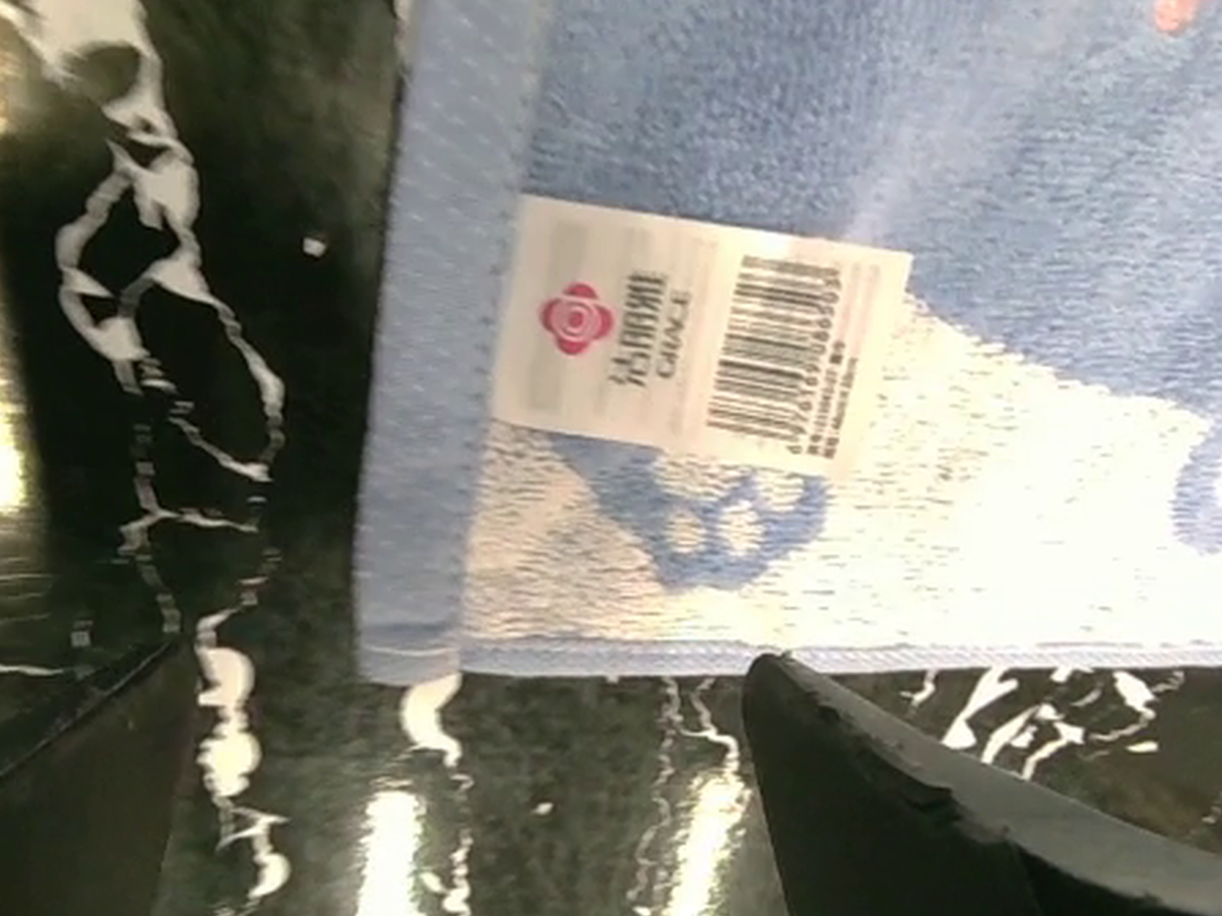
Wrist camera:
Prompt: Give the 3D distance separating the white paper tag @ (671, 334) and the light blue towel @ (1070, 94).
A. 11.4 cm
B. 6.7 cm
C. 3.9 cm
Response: B

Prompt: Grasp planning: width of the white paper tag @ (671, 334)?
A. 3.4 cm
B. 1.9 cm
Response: A

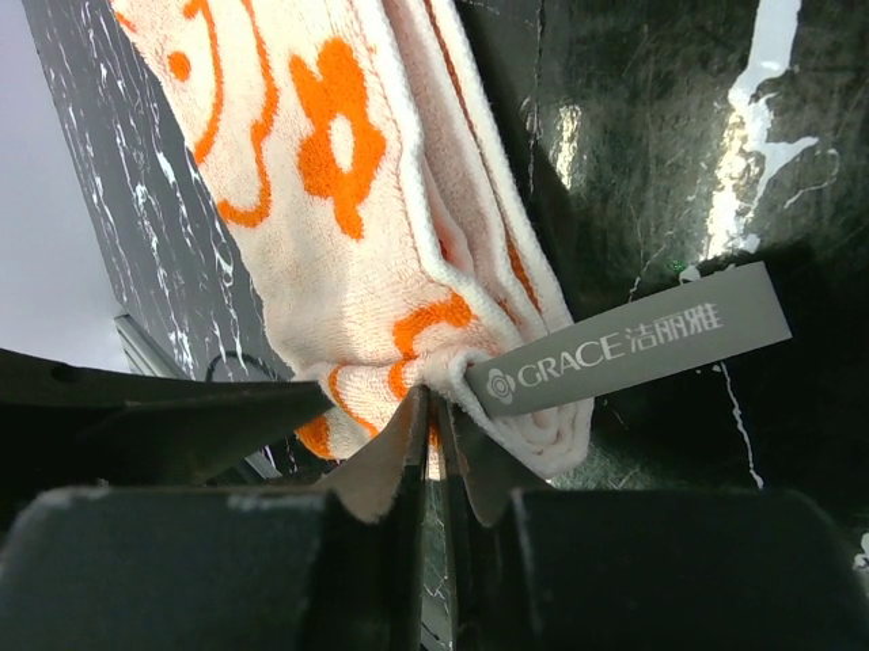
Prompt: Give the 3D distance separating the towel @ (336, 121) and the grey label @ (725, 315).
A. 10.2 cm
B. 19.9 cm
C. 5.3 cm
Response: A

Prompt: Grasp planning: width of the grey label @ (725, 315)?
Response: 1.4 cm

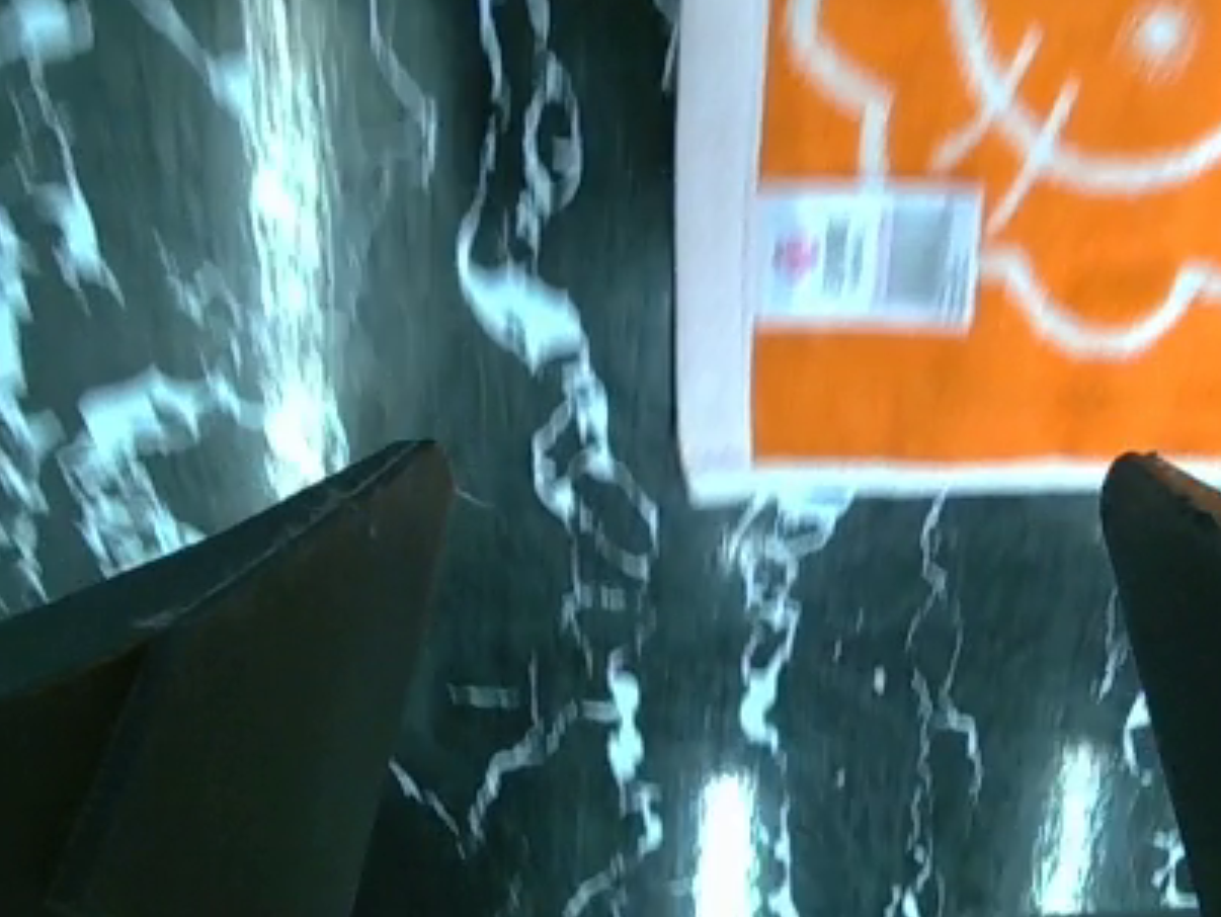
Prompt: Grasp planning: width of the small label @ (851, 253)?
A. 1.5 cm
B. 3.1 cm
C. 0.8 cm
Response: B

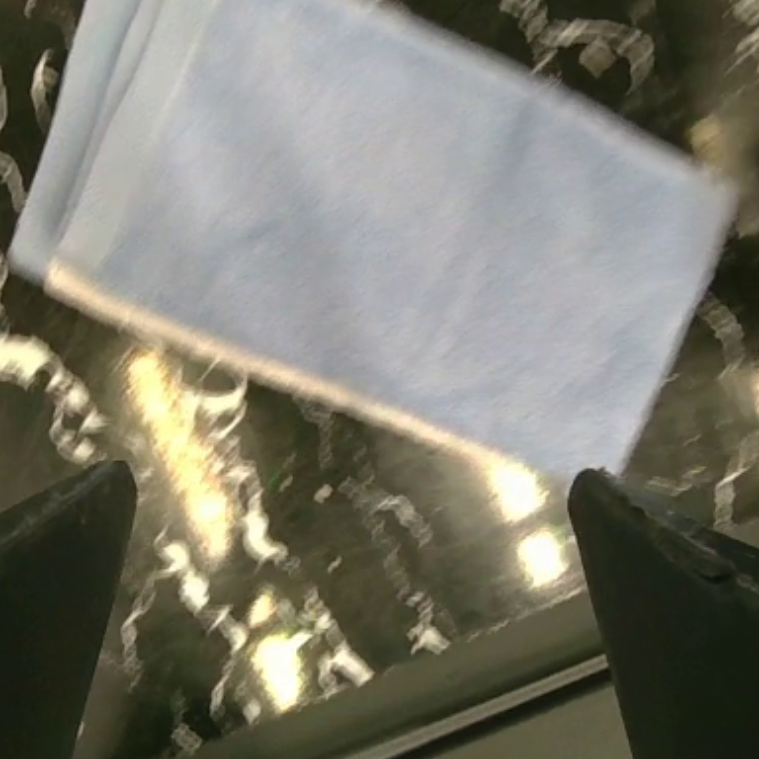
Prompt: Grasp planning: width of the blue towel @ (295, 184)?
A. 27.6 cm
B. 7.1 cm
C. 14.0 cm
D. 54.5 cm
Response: C

